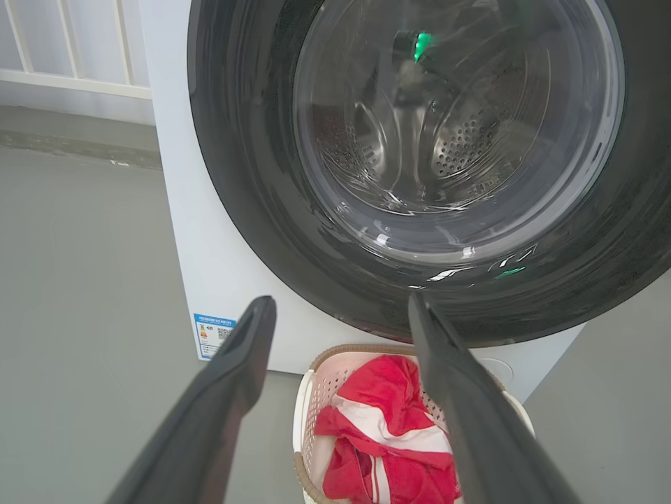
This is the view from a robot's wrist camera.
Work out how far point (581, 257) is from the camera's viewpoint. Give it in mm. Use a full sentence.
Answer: From where the picture was taken, point (581, 257) is about 378 mm away.
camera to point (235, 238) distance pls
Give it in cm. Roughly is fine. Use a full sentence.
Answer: From the viewpoint of this photo, point (235, 238) is 44 cm away.
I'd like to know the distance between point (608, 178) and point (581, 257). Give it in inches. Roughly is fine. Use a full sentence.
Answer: Going straight from point (608, 178) to point (581, 257) covers 4 in.
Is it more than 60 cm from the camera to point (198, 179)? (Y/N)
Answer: N
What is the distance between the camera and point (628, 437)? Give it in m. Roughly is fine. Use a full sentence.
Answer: The range from the camera to point (628, 437) is 0.59 m.
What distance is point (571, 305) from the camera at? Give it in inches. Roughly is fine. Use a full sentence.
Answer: Measured from the camera, point (571, 305) is 15 in away.
